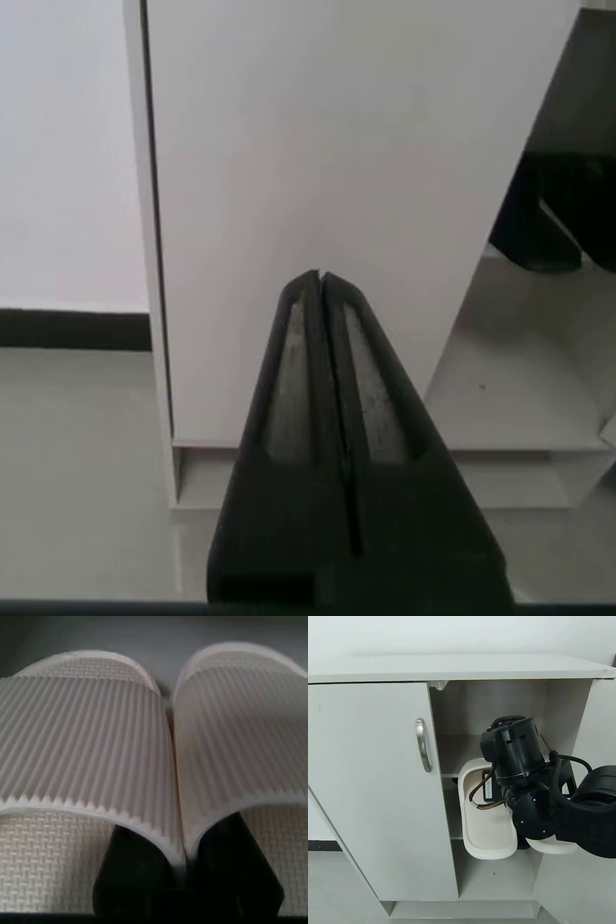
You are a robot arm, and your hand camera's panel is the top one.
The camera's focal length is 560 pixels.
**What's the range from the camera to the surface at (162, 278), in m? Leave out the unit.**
0.459

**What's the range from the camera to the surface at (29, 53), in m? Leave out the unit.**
0.620

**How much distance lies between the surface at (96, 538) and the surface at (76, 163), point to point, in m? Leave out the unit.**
0.483

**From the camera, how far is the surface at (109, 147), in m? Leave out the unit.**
0.698

